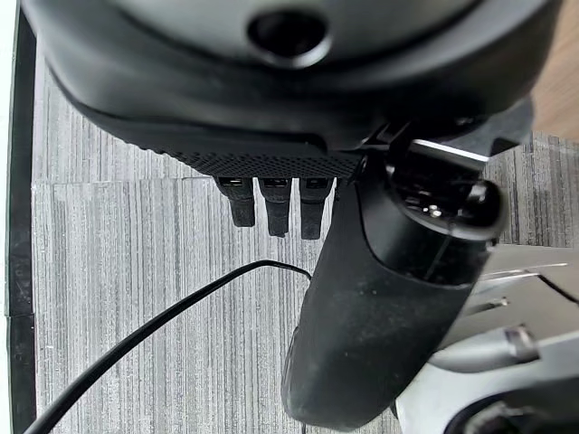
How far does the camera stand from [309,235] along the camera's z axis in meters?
0.172

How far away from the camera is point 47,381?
1.932ft

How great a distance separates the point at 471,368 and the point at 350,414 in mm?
48

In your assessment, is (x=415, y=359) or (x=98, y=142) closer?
(x=415, y=359)

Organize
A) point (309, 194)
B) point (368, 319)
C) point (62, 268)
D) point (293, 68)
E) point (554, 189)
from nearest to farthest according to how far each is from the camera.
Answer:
1. point (293, 68)
2. point (368, 319)
3. point (309, 194)
4. point (554, 189)
5. point (62, 268)

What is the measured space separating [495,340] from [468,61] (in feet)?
0.215

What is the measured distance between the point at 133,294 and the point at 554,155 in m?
0.869

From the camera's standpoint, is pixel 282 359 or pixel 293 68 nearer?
pixel 293 68

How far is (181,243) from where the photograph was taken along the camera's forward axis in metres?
0.585

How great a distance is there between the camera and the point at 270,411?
0.532 m

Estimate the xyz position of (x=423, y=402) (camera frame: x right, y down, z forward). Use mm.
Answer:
(37, 54, 84)

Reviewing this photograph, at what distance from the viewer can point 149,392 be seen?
55.8 centimetres

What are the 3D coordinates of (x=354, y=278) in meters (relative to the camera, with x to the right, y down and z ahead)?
(0.013, 0.013, 0.069)

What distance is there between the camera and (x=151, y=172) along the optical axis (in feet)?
1.963

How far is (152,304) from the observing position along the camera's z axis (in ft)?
1.906

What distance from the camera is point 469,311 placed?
0.086 m

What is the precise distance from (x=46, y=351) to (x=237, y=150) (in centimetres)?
81.0

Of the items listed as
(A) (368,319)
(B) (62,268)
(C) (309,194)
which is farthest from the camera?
(B) (62,268)

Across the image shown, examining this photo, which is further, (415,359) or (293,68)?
(415,359)

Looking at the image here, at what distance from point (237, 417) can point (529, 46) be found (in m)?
0.658

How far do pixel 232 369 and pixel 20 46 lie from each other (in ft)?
2.792

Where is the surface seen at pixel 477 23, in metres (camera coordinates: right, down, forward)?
(0.026, -0.030, 0.040)

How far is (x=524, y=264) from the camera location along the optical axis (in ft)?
0.409
